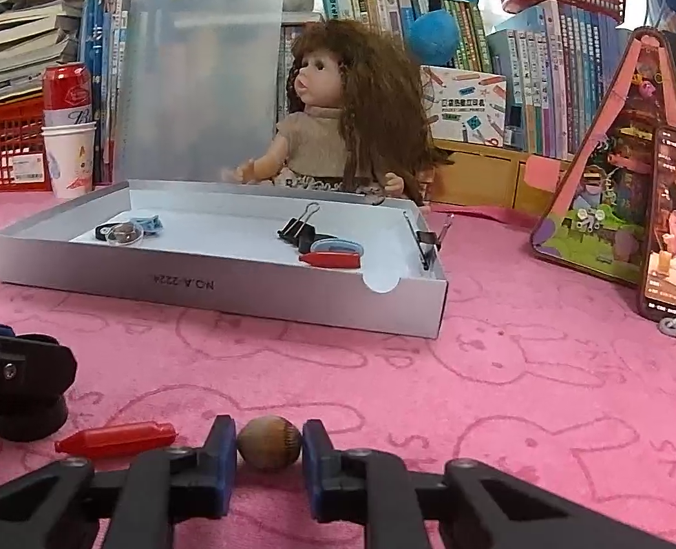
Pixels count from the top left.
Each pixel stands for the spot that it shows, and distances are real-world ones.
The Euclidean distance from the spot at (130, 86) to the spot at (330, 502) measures 0.655 meters.
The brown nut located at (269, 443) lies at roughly 0.143 meters from the camera.
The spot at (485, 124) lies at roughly 0.594 meters from the camera.
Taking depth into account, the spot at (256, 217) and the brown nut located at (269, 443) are 0.357 meters apart.
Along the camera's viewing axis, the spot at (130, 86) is 0.595 meters out.
